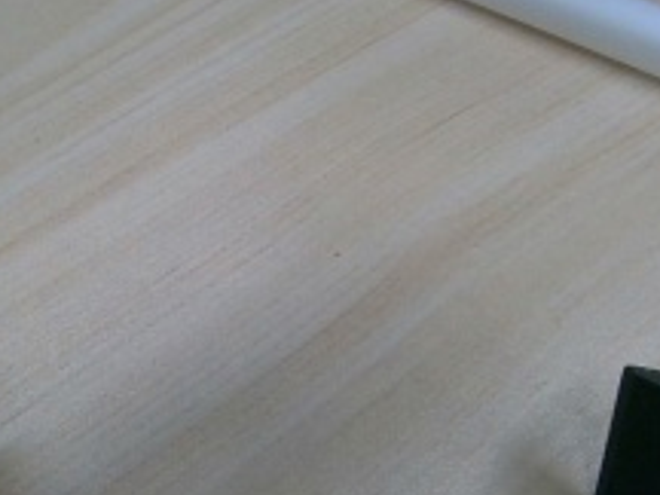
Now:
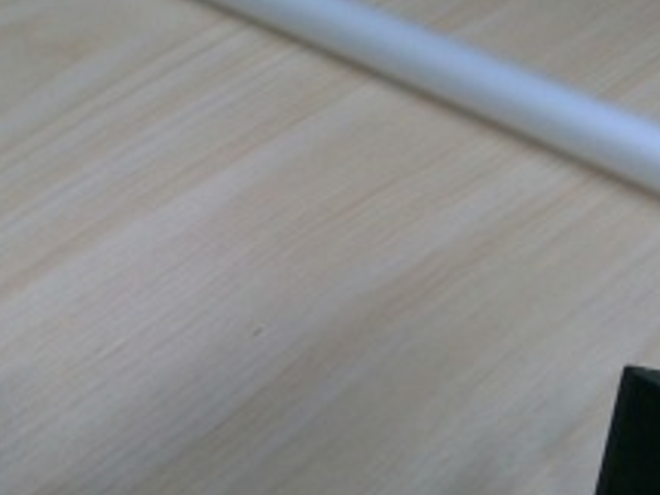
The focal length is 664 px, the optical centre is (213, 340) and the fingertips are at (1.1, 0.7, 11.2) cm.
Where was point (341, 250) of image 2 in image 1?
[416, 176]
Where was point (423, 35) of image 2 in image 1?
out of view
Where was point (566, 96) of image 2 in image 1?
[658, 17]
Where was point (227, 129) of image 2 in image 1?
[297, 52]
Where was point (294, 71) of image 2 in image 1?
out of view
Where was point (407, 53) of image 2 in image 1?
out of view
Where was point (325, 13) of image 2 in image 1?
out of view
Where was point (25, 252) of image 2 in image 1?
[88, 175]
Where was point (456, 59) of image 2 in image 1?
out of view
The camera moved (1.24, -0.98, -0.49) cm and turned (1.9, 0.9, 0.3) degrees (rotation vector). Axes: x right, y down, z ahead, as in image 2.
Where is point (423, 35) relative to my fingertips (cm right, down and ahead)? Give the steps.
Same point in image 1: out of view, so can't triangulate
Depth: about 15.1 cm
Right of the camera = (x - centre x) * depth / focal length = (423 - 213) * 15.1 / 664 = 4.8 cm
Down from the camera = (y - centre y) * depth / focal length = (35 - 340) * 15.1 / 664 = -6.9 cm
From the fingertips = (right, down, depth) - fingertips = (4.8, -6.9, 15.1) - (1.1, 0.7, 11.2) = (3.7, -7.6, 3.9) cm
Between the fingers? no
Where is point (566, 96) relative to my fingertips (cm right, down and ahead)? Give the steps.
Same point in image 1: (658, 17)
Lens distortion: small
Corrected for the turn = (658, 17) rotated by (-1.9, -0.9, -0.3) degrees = (635, 45)
Disparity in x = 635 - 566 = 69 px
Pixels from centre = 635 - 213 = 422 px
Depth = (focal length * move right - pixels from centre * move ahead) / disparity = (664 * 1.24 - 422 * (-0.49)) / 69 = (823.36 - (-206.78)) / 69 = 1030.14 / 69 = 14.9 cm
Right of the camera = (x - centre x) * depth / focal length = (566 - 213) * 14.9 / 664 = 7.9 cm
Down from the camera = (y - centre y) * depth / focal length = (96 - 340) * 14.9 / 664 = -5.5 cm
From the fingertips = (right, down, depth) - fingertips = (7.9, -5.5, 14.9) - (1.1, 0.7, 11.2) = (6.8, -6.2, 3.7) cm
Between the fingers? no
